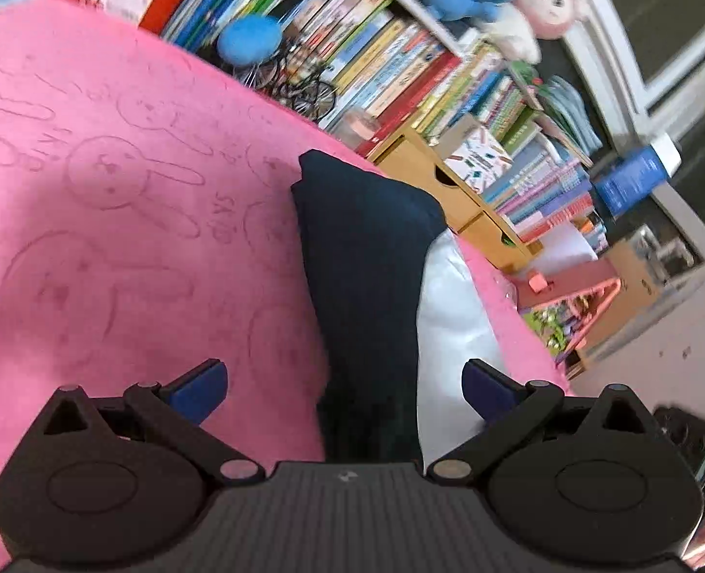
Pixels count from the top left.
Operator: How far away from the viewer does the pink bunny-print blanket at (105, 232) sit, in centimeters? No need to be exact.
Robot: 16 cm
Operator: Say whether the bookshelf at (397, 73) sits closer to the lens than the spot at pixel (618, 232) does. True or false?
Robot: true
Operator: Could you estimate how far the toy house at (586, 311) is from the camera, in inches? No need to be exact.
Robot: 26 in
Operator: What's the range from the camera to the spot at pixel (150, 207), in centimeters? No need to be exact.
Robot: 19 cm
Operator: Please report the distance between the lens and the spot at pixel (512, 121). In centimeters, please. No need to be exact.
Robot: 59 cm
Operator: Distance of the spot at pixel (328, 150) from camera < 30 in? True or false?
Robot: true
